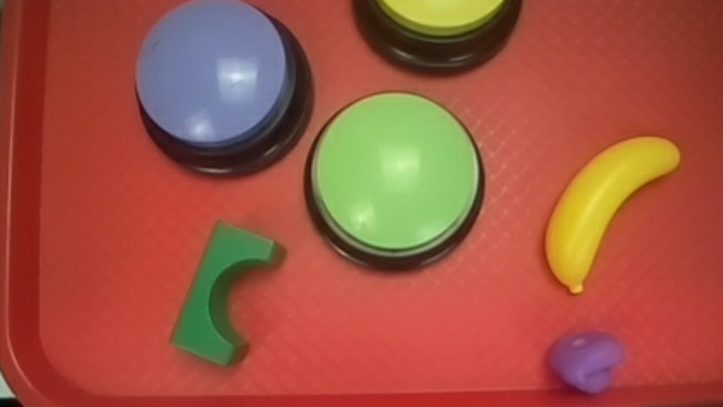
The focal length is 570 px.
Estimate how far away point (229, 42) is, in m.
0.253
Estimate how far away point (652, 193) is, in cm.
29.1
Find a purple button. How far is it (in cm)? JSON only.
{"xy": [213, 82], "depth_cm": 25.1}
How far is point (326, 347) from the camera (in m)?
0.281
